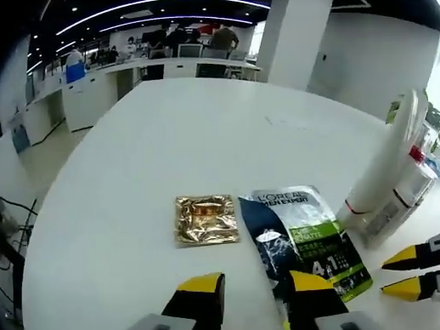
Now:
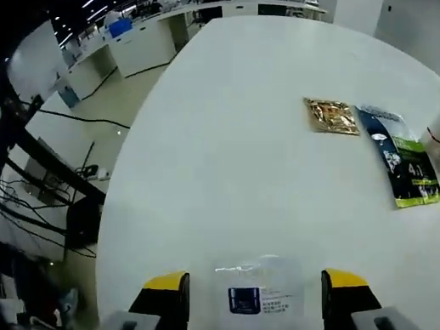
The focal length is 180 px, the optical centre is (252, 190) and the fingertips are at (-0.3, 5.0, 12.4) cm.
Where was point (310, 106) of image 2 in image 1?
[180, 209]
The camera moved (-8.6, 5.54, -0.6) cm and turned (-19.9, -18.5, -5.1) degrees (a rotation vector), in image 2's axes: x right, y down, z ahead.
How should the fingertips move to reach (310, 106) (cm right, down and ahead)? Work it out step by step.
Match in image 1: (180, 209)
Lens distortion: too large to triangulate
Depth ≈ 19.9 cm
Right of the camera ≈ 7.2 cm
Down from the camera ≈ -10.5 cm
From the fingertips = (right, down, depth) - fingertips = (7.2, -10.5, 19.9) - (-0.3, 5.0, 12.4) = (7.5, -15.5, 7.5) cm
Between the fingers? no
